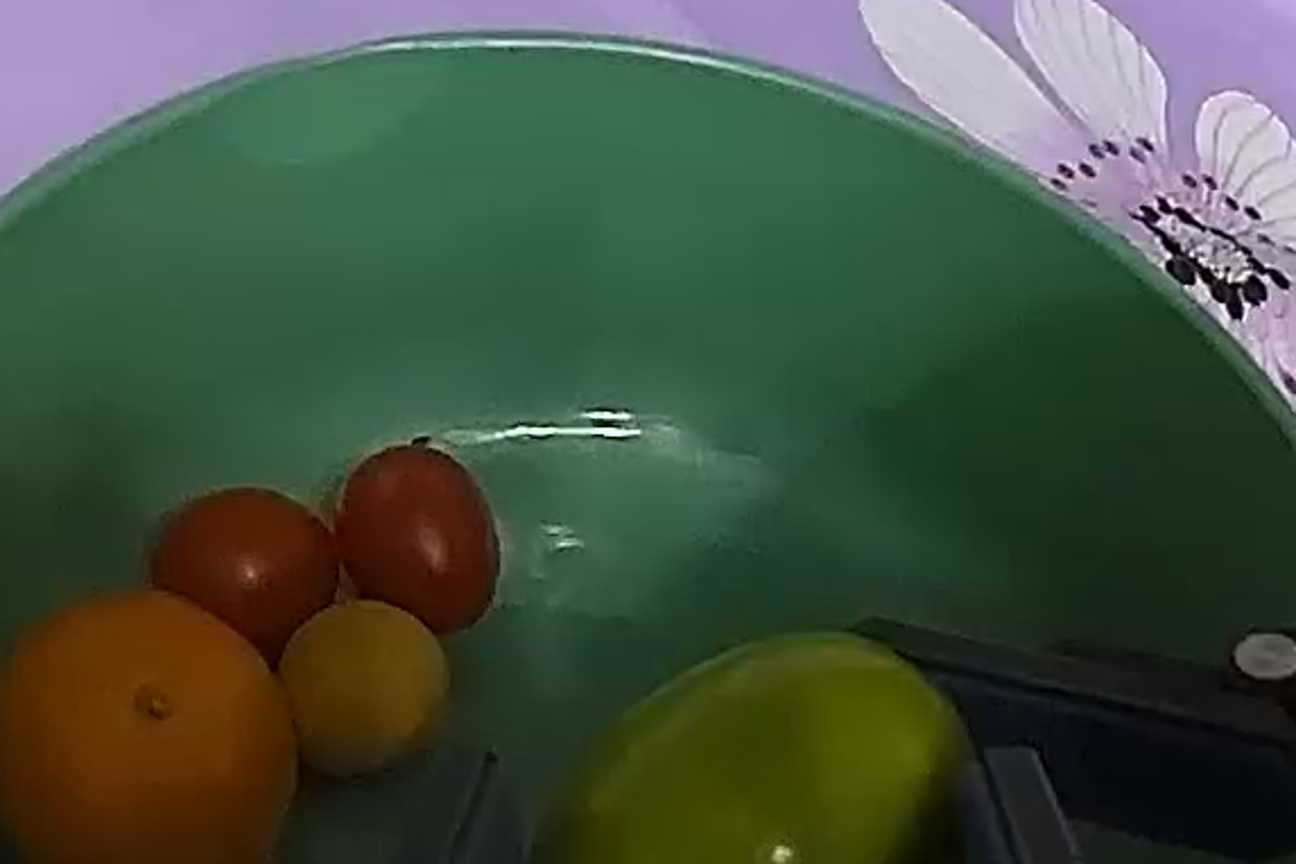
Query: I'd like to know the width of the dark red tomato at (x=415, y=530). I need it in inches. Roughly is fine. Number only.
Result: 1
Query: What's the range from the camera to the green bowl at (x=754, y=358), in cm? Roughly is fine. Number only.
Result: 24
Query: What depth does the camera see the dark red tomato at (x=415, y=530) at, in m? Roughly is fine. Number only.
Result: 0.21
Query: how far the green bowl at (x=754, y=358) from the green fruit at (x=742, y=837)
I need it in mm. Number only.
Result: 135
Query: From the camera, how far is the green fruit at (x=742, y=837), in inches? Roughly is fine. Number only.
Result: 4
